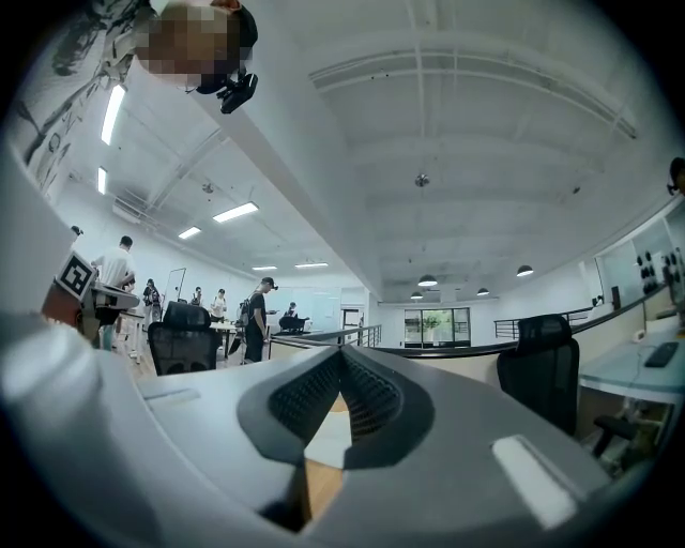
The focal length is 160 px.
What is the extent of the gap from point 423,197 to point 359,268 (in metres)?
2.012

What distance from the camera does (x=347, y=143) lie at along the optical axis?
2.171 metres

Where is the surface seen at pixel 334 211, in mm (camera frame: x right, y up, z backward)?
(-91, 666, -1893)

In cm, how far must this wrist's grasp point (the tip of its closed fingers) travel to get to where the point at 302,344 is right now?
98.6

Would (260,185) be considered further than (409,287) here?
No

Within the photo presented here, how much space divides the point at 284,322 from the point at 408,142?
296.4 centimetres

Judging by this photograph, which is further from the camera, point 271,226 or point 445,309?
point 445,309

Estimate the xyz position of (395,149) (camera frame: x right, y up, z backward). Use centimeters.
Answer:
(84.2, 185.0, -215.9)

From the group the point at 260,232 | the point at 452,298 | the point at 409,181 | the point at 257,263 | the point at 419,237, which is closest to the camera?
the point at 409,181

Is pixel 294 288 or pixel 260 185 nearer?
pixel 260 185

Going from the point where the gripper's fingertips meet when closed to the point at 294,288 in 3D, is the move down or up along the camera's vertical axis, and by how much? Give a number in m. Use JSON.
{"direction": "down", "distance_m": 0.791}

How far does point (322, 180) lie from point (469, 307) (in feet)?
22.813

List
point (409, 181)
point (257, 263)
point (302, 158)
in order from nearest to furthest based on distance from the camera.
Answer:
point (302, 158) → point (409, 181) → point (257, 263)

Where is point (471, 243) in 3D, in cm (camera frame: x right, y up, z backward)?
(392.5, 69.9, -412.4)

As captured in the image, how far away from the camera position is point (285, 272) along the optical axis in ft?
20.859

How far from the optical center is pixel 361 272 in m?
3.402

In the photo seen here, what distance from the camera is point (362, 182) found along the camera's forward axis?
288.1 centimetres

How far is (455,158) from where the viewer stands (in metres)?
2.080

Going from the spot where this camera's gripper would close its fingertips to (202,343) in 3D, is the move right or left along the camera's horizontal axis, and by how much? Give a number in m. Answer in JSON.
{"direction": "left", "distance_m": 0.993}

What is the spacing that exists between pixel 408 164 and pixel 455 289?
5.435 metres

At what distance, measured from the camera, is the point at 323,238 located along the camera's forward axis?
2076 millimetres

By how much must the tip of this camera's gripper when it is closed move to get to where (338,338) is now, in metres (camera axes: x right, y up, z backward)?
(-0.041, -0.990, -2.112)

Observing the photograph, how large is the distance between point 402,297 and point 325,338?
17.180 ft

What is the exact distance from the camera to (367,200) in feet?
10.915

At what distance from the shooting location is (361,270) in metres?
3.277

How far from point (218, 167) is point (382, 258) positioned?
5.212 metres

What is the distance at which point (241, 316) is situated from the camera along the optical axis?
6.760ft
